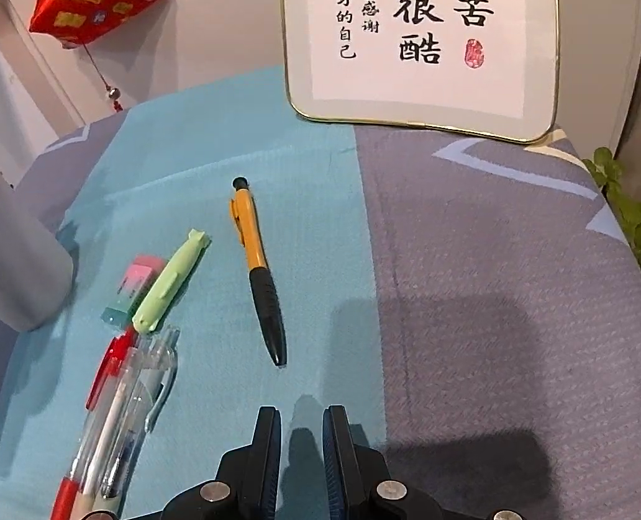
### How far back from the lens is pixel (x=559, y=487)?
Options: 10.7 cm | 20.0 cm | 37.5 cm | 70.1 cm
10.7 cm

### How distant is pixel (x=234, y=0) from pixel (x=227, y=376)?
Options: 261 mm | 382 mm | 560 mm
560 mm

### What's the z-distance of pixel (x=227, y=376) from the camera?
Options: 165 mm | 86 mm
165 mm

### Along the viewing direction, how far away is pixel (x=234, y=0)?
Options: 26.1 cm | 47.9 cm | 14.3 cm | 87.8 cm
47.9 cm

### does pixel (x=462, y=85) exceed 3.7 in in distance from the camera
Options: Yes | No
Yes

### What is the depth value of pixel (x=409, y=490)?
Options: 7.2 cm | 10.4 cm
7.2 cm

